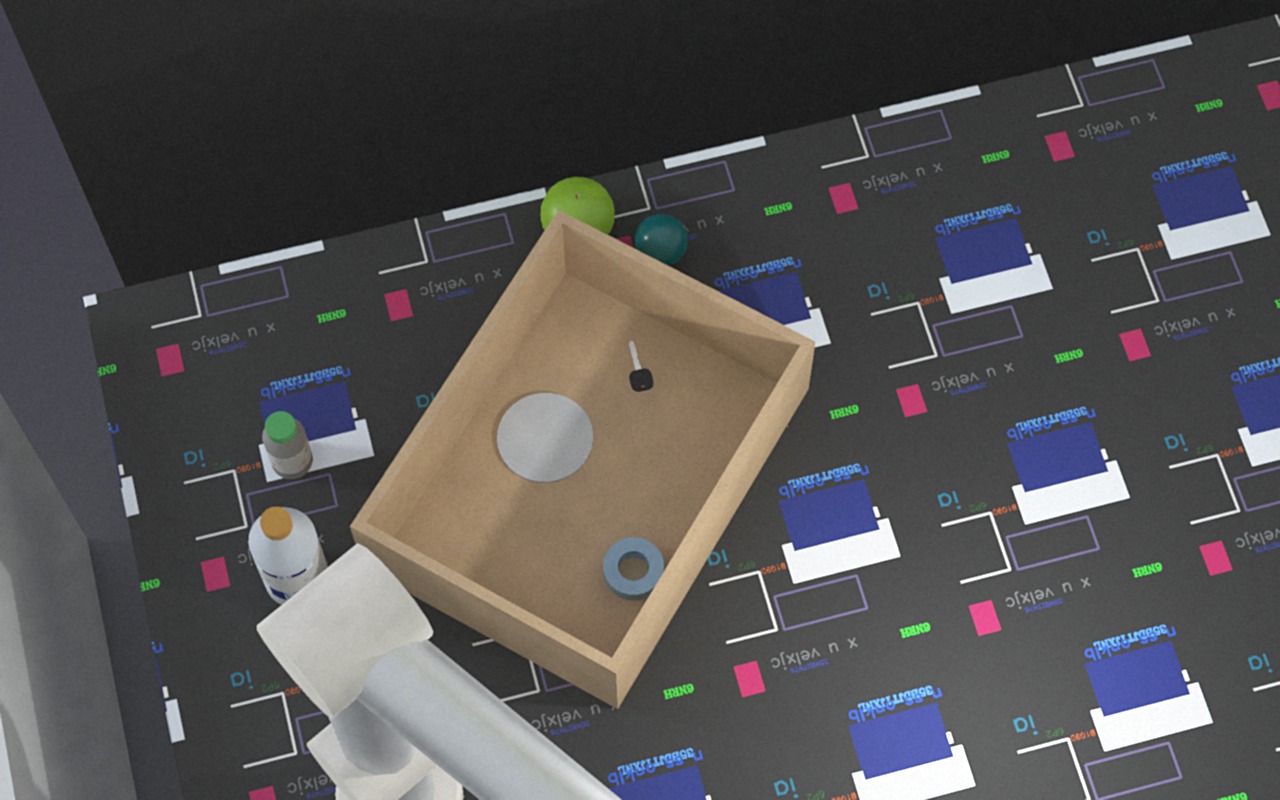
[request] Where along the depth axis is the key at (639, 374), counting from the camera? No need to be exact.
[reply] 2.6 m
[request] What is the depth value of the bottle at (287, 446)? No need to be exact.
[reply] 2.5 m
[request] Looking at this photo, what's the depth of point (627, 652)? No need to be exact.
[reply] 2.4 m
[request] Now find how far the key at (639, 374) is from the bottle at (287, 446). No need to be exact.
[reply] 0.4 m
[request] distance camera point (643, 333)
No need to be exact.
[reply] 2.7 m
